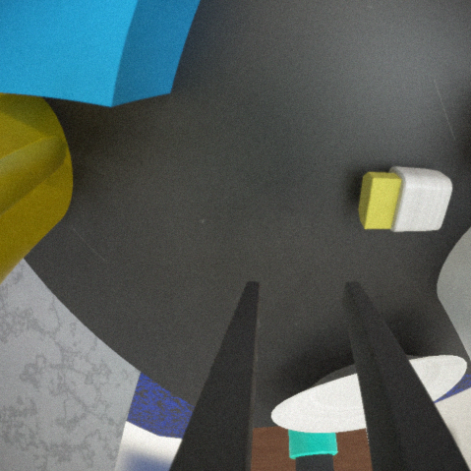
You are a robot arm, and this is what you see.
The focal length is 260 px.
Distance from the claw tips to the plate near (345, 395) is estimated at 6.9 inches.
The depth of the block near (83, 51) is 1.3 inches.
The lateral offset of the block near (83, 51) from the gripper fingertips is 1.9 inches to the left.
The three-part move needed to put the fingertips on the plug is 1.3 inches to the right, 1.1 inches up and 0.5 inches forward.
